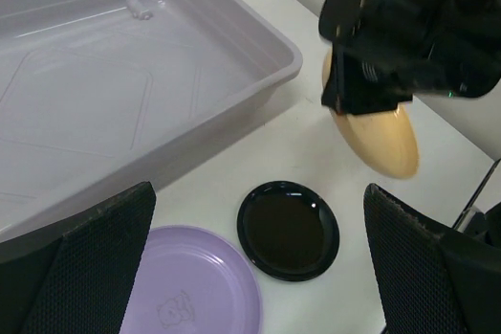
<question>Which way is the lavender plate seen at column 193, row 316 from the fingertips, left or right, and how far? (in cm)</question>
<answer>I'd say 8.5 centimeters left.</answer>
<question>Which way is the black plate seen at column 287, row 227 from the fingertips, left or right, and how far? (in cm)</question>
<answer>I'd say 2.7 centimeters right.</answer>
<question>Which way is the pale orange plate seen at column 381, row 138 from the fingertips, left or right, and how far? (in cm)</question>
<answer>I'd say 14.4 centimeters right.</answer>
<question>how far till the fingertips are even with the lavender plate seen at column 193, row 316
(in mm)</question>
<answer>42 millimeters.</answer>
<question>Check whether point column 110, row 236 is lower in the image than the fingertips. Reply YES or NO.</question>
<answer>YES.</answer>
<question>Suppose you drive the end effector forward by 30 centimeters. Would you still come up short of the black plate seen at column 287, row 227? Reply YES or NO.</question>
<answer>NO.</answer>
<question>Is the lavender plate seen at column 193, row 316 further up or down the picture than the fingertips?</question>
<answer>The lavender plate seen at column 193, row 316 is further down in the picture.</answer>
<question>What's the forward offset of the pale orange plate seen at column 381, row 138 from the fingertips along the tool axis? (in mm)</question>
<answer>Close to 232 millimeters.</answer>
